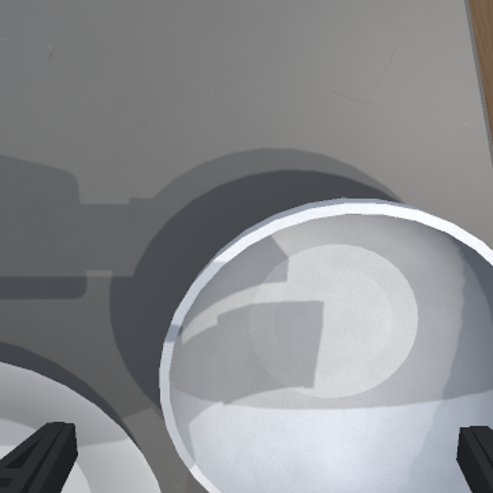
Should the hand be moved left or right to match up with the bowl @ (348, 354)? Tell me briefly.
Answer: That's right.
How far are the fingers' ends from pixel (159, 334) (millimeters)? Tell me briefly.
Answer: Something like 108 millimetres.
Gripper-to-pixel (102, 78) alignment offset, please. Answer in millimeters. Tell me briefly.
Answer: Move 57 millimetres to the left and 76 millimetres up.
Under 50 millimetres from my fingertips to pixel (134, 304)?
Answer: nope
How far must you still advance to be level with the bowl @ (348, 354) (millimeters)? Tell me briefly.
Answer: 94 millimetres along the approach axis.
how far away is pixel (102, 78) from the camera in this shot
Answer in millimeters. Tell me briefly.
Answer: That's 208 millimetres.
